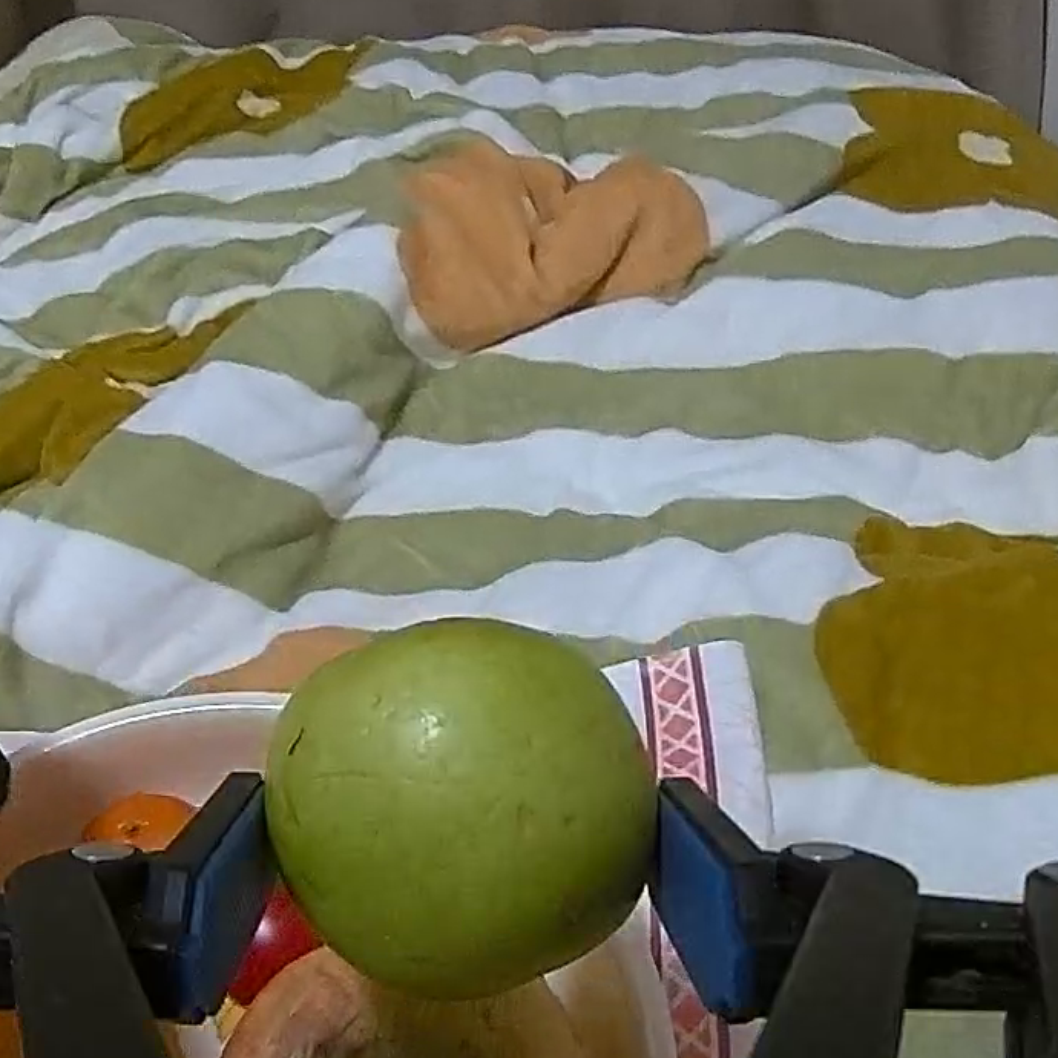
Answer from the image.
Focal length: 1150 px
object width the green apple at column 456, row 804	43 mm
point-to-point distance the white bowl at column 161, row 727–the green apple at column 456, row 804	177 mm
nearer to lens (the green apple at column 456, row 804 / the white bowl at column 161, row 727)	the green apple
